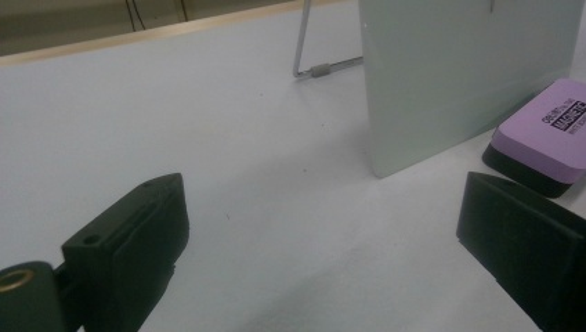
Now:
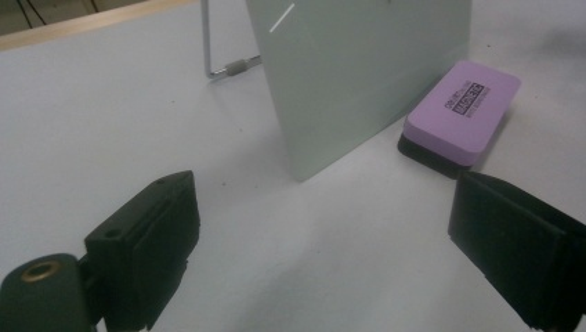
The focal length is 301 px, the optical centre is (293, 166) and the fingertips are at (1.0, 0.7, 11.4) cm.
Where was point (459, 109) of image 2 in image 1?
[560, 125]
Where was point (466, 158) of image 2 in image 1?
[566, 174]
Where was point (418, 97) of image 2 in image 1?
[508, 112]
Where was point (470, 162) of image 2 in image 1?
[571, 180]
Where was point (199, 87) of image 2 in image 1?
[285, 84]
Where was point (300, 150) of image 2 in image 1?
[385, 145]
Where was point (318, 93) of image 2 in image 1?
[411, 93]
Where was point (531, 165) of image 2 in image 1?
out of view
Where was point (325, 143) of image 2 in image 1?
[409, 143]
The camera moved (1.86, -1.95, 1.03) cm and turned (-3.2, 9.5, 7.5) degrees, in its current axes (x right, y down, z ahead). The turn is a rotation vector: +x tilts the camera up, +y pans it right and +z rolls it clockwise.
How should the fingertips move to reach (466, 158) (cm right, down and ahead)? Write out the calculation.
In image 1: (566, 174)
Lens distortion: small
Corrected for the turn = (566, 174) rotated by (3.2, -9.5, -7.5) degrees = (485, 129)
Parallax in y = 129 − 158 = -29 px
Pixels from centre = 129 − 166 = -37 px
Depth = (focal length × move down − pixels from centre × move ahead) / parallax = (301 × (-1.95) − (-37) × 1.03) / (-29) = (-586.95 − (-38.11)) / (-29) = -548.84 / (-29) = 18.9 cm
Right of the camera = (x − centre x) × depth / focal length = (466 − 293) × 18.9 / 301 = 10.9 cm
Down from the camera = (y − centre y) × depth / focal length = (158 − 166) × 18.9 / 301 = -0.5 cm
From the fingertips = (right, down, depth) − fingertips = (10.9, -0.5, 18.9) − (1.0, 0.7, 11.4) = (9.9, -1.2, 7.5) cm
If I closed now, would that point be between the fingertips? no
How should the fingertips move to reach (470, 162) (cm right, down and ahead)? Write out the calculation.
In image 1: (571, 180)
Lens distortion: small
Corrected for the turn = (571, 180) rotated by (3.2, -9.5, -7.5) degrees = (489, 133)
Parallax in y = 133 − 162 = -29 px
Pixels from centre = 133 − 166 = -33 px
Depth = (focal length × move down − pixels from centre × move ahead) / parallax = (301 × (-1.95) − (-33) × 1.03) / (-29) = (-586.95 − (-33.99)) / (-29) = -552.96 / (-29) = 19.1 cm
Right of the camera ≈ 11.4 cm
Down from the camera ≈ -0.2 cm
From the fingertips = (right, down, depth) − fingertips = (11.4, -0.2, 19.1) − (1.0, 0.7, 11.4) = (10.4, -0.9, 7.7) cm
If I closed now, would that point be between the fingertips? no
